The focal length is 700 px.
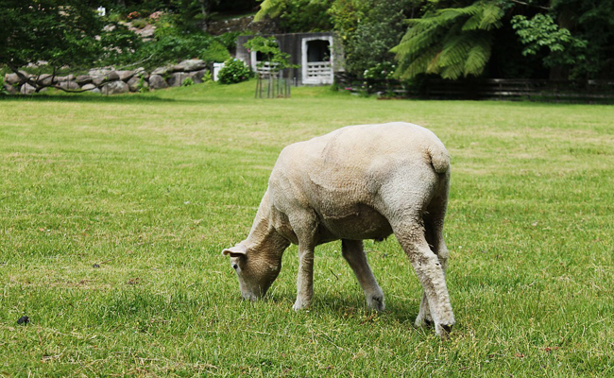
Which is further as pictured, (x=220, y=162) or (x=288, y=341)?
(x=220, y=162)

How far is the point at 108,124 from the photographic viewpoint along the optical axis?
1983 cm

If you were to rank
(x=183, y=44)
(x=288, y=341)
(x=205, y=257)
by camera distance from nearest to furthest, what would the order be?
(x=288, y=341), (x=205, y=257), (x=183, y=44)

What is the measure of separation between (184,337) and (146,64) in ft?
93.0

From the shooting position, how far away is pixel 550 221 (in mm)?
9336

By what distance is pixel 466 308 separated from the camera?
5.23m

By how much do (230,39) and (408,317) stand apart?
1715 inches

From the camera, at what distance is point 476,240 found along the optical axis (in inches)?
323

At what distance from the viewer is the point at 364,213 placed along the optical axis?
15.5ft

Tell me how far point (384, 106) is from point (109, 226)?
20459 millimetres

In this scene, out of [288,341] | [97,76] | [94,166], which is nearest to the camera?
[288,341]

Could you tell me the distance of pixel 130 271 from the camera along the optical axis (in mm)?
6551

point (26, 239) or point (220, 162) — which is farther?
point (220, 162)

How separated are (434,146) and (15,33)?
84.7 ft

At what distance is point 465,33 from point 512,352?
3092cm

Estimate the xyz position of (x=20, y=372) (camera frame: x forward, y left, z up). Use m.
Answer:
(3.84, 1.57, -1.01)

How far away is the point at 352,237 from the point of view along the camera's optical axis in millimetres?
4980

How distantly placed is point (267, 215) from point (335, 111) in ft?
63.6

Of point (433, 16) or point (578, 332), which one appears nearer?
point (578, 332)

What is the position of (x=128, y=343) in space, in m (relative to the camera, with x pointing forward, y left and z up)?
(4.31, 1.10, -0.95)

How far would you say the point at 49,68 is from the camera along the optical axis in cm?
3011

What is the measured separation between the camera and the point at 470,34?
33219 mm

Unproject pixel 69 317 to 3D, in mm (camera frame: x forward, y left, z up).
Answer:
(4871, 1655, -892)
